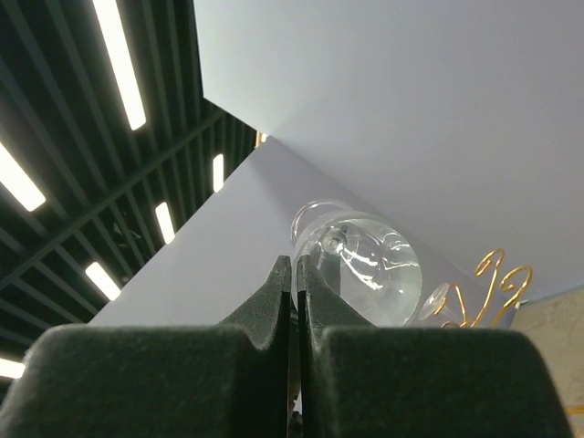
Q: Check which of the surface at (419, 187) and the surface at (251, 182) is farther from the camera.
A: The surface at (251, 182).
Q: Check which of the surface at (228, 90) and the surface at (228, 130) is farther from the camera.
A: The surface at (228, 130).
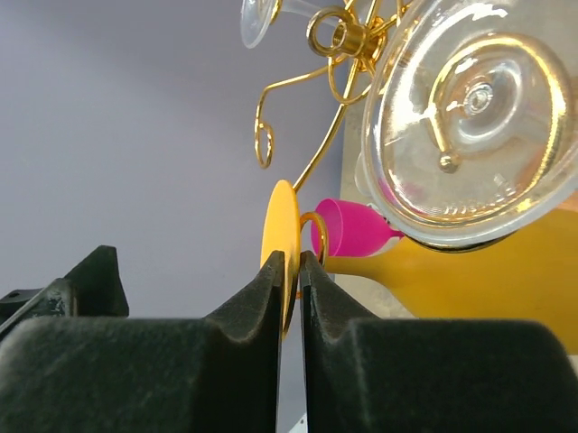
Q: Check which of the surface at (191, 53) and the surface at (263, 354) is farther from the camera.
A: The surface at (191, 53).
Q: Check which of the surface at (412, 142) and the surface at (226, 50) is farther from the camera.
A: The surface at (226, 50).
